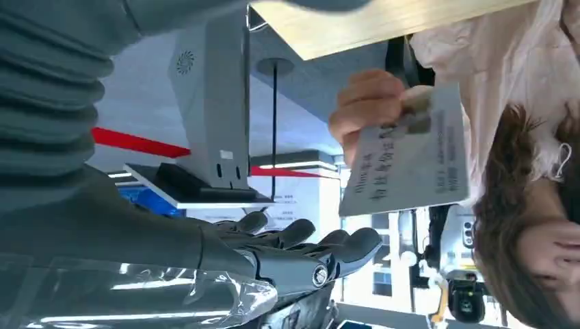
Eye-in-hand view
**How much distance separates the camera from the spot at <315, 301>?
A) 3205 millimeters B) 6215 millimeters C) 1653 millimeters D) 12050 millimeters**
A

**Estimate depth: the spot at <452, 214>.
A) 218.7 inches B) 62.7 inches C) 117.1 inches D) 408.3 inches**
B

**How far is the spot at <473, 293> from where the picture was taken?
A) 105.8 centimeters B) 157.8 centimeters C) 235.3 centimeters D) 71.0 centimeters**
B

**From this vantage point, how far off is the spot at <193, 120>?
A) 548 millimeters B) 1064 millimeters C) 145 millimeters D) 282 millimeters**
B

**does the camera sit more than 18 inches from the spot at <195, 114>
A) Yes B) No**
A

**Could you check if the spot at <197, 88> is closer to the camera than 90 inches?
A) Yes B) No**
A

